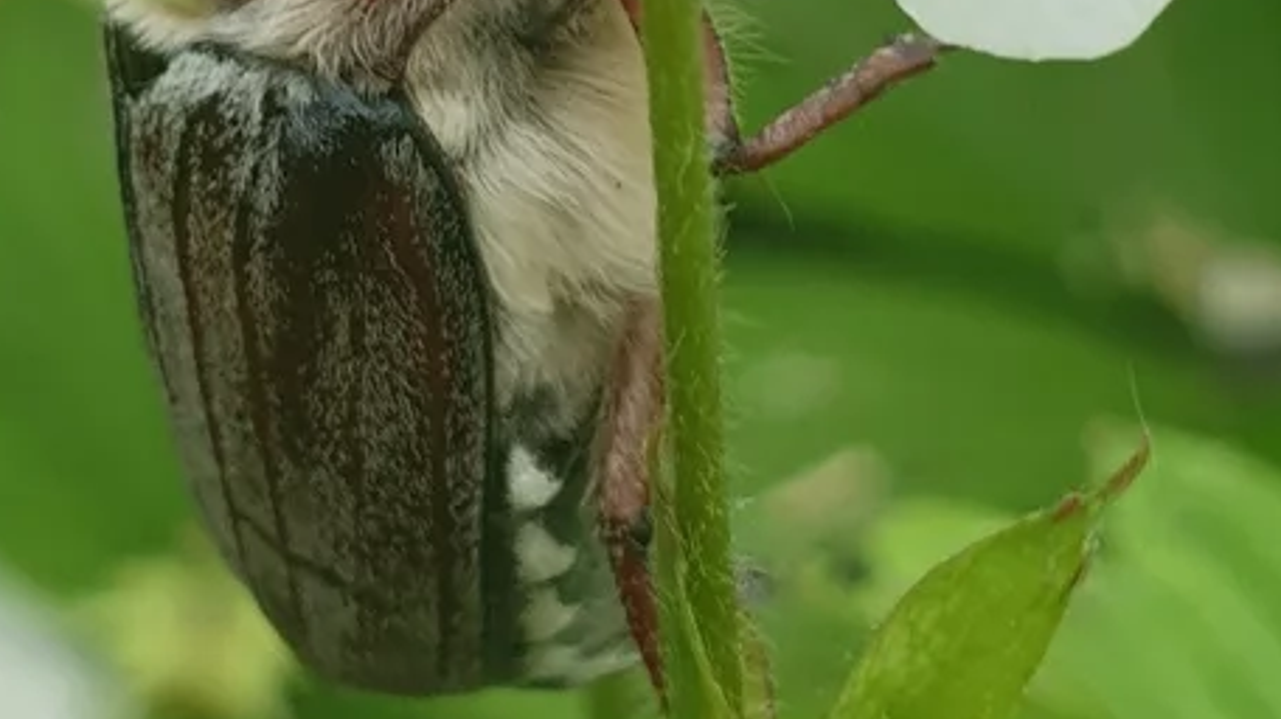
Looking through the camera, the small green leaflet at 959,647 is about 8.9 cm away.
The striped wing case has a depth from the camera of 10.1 cm.
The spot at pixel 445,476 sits 10.3 cm from the camera.
